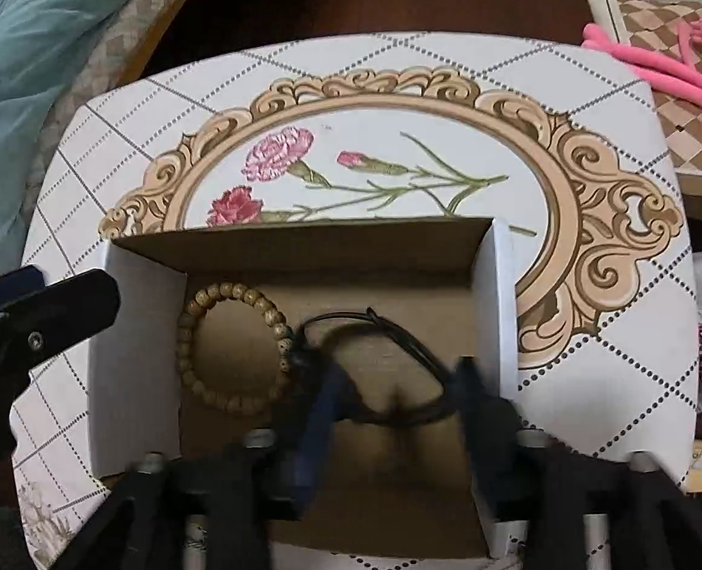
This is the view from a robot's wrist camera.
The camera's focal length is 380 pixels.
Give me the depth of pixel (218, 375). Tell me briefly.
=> About 8.0 inches.
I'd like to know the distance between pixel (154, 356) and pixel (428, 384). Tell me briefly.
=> Just about 5.8 inches.
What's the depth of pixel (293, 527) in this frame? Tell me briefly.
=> The depth is 5.0 inches.
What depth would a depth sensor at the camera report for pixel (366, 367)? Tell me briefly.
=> 7.4 inches or so.
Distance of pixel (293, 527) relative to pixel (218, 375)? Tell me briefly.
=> Roughly 4.0 inches in a straight line.
